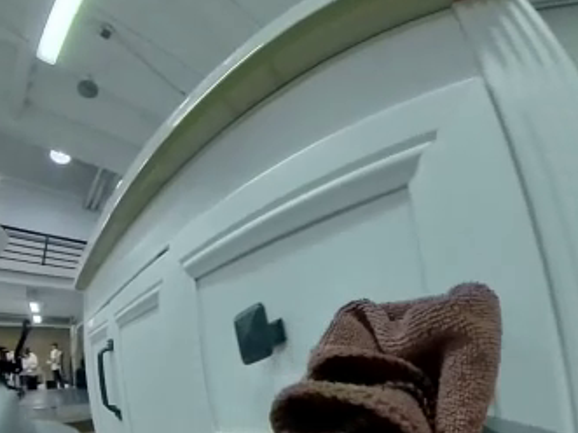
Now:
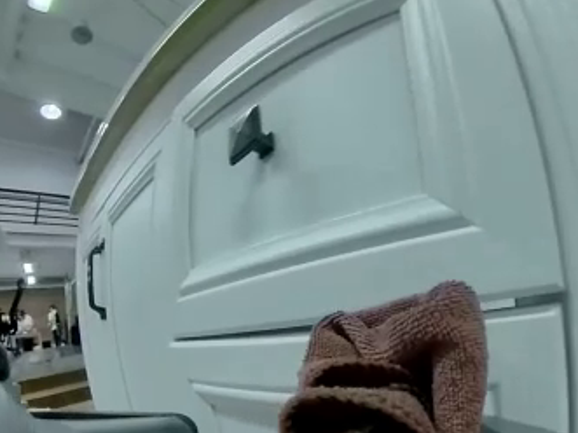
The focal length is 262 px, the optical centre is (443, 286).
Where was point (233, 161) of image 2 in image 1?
[251, 361]
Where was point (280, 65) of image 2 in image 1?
[280, 234]
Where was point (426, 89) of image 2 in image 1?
hidden
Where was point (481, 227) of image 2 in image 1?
out of view
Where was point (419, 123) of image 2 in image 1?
hidden
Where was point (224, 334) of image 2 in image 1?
out of view
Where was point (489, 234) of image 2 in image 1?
out of view
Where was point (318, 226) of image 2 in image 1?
out of view
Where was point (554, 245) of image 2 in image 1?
out of view
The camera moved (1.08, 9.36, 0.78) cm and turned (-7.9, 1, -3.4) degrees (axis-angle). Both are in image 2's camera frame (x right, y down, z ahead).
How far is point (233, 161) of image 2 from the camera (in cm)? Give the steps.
Same point in image 1: (251, 361)
Lens distortion: too large to triangulate
Depth by eye ≈ 12.4 cm
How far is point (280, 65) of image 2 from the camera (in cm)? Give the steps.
Same point in image 1: (280, 234)
Lens distortion: too large to triangulate
Depth by eye ≈ 13.1 cm
